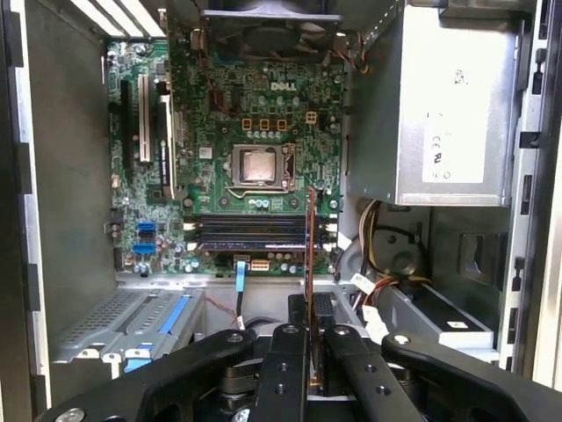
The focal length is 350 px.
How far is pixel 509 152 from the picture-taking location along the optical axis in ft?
0.773

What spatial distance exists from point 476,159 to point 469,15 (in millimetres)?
92

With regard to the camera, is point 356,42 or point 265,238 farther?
point 265,238

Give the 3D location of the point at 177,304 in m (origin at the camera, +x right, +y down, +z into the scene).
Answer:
(-0.105, 0.090, 0.349)

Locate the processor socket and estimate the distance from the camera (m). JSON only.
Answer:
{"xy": [259, 167], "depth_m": 0.367}

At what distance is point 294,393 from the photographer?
0.080 meters

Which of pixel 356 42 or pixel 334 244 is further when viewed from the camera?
pixel 334 244

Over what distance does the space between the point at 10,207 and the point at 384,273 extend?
329 mm

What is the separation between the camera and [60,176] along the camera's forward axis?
283 millimetres

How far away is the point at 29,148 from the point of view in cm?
21.5

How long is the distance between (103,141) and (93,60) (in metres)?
0.077

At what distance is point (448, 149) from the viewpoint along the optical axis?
9.23 inches

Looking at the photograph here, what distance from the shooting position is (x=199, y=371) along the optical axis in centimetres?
9.8

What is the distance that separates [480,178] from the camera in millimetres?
238

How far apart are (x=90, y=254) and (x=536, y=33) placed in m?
0.394

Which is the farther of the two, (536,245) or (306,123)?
(306,123)

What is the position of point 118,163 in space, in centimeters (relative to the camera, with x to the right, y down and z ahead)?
(-17.3, -5.4, 36.6)

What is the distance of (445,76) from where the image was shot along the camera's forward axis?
22.8 centimetres
